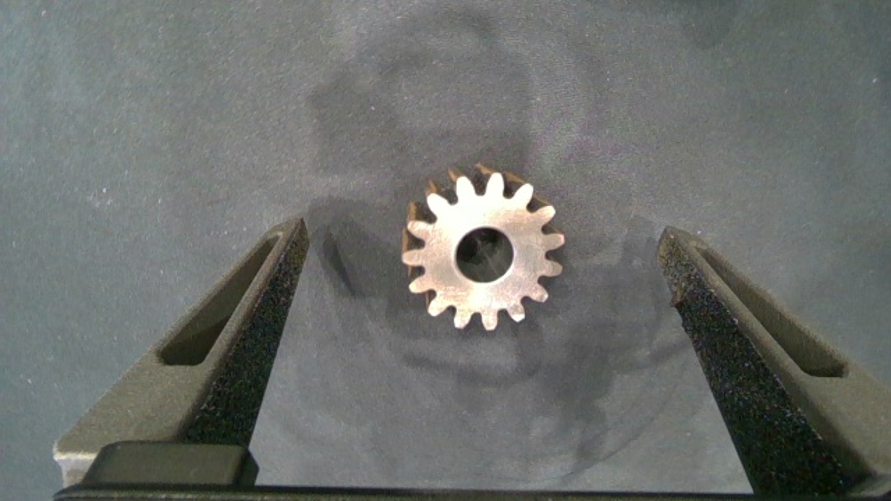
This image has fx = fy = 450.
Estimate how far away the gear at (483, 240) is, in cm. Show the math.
Real size ≈ 3.8 cm
Endpoints: (477, 312), (490, 170)
Size in the image = √((490 - 477)² + (312 - 170)²) = 143 px
Distance from the camera = focal length × real size / size in the image = 450 × 3.8 / 143 = 12.0 cm
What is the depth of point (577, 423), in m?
0.166
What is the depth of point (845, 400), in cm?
7.1
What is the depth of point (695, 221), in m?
0.145
